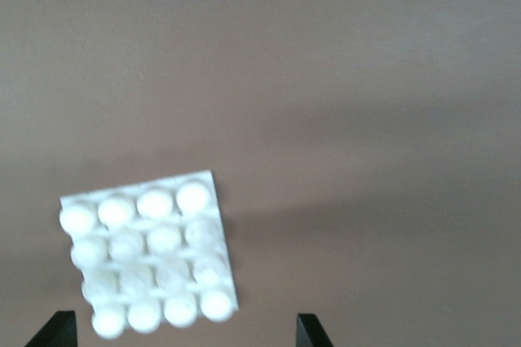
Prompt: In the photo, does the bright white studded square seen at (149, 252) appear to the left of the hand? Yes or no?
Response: Yes

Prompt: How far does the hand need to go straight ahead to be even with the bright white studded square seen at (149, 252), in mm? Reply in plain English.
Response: Counting only the direction the gripper points, the bright white studded square seen at (149, 252) is ahead of the jaw tips by 155 millimeters.

